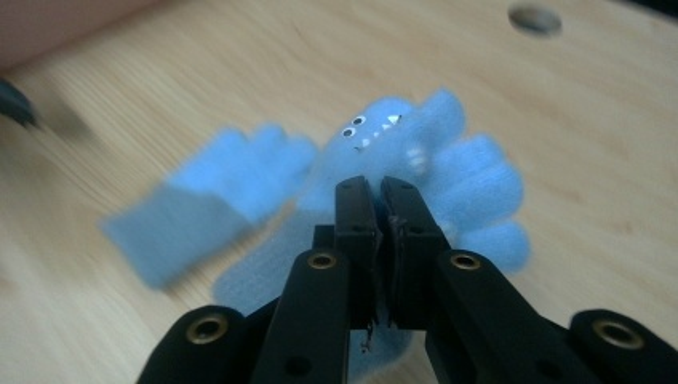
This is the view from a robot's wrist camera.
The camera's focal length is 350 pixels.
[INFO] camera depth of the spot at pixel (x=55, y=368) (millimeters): 174
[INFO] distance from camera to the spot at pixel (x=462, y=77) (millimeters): 287
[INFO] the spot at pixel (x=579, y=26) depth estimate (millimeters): 326
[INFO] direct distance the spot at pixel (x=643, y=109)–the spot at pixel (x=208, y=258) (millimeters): 338
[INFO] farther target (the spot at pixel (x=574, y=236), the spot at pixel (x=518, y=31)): spot at pixel (x=518, y=31)
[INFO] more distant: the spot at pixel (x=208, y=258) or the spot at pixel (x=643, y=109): spot at pixel (x=643, y=109)
